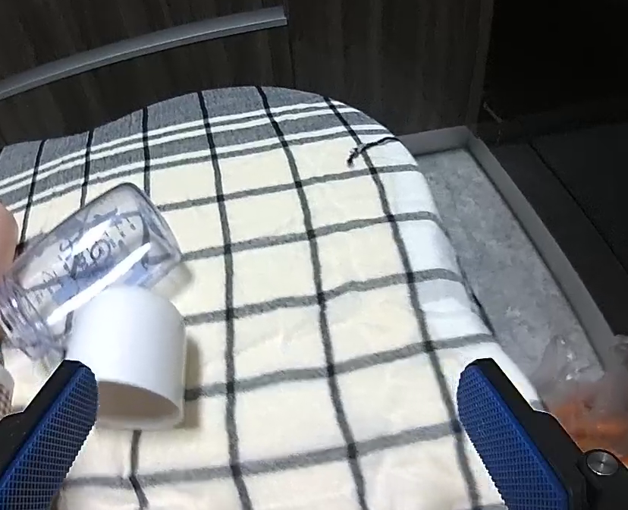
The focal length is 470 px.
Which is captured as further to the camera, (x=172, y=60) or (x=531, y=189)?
(x=531, y=189)

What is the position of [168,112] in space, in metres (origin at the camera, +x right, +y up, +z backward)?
(-0.150, 0.148, -0.455)

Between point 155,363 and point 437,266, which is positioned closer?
point 155,363

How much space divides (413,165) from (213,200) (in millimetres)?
167

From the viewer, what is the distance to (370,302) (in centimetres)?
29.8

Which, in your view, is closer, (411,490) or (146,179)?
(411,490)

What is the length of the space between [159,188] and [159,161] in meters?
0.04

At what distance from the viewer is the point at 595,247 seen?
2.297 feet

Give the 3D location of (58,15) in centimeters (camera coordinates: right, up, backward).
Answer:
(-42.9, 40.7, -63.4)

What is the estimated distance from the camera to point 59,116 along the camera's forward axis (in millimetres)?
781

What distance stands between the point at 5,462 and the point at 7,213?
329 mm

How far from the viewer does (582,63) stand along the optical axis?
60.1 cm

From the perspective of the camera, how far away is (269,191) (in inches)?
14.55

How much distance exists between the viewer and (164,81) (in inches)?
31.33

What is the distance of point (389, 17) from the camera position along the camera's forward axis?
79.9 cm

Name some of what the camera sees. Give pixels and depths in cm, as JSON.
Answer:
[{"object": "white cup", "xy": [138, 347], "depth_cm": 21.9}]

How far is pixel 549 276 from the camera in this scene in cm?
88.1

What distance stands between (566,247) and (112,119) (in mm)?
900
